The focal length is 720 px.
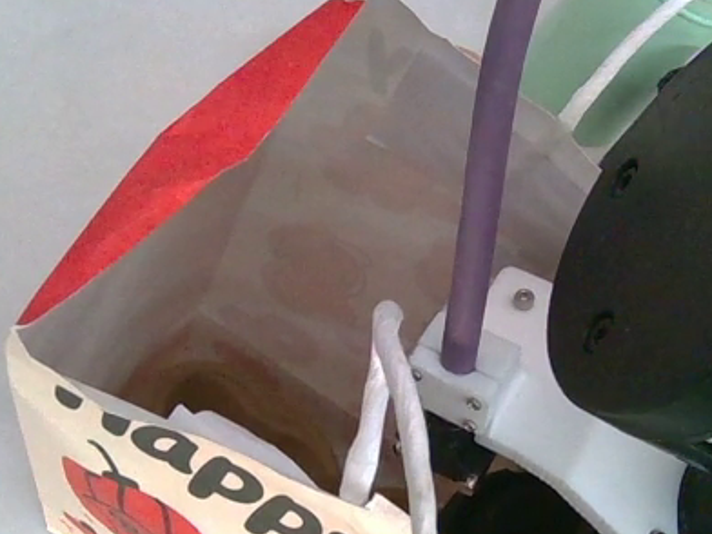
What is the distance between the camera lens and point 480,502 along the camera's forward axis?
0.246 meters

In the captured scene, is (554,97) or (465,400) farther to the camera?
(554,97)

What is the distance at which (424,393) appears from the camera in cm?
16.7

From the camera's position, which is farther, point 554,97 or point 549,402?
point 554,97

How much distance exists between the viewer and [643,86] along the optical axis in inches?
19.07

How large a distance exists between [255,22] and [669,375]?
1.534 feet

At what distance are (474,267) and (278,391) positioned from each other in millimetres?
215

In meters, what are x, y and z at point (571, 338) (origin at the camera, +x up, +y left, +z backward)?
(-0.010, -0.031, -0.101)

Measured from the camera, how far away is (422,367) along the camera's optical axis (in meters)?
0.164

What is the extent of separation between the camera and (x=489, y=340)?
168 millimetres

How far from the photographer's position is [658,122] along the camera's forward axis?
0.339 ft

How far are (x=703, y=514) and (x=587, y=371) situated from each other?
8.6 centimetres

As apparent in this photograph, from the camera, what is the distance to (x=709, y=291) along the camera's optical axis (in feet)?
0.251

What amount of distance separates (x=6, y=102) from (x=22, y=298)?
116 mm

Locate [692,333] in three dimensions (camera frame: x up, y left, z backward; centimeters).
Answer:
(-0.7, -3.8, -7.6)

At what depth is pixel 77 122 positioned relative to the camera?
426 millimetres

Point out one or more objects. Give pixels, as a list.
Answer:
- purple cable (493, 164)
- white handle (411, 420)

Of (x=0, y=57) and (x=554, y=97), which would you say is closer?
(x=0, y=57)
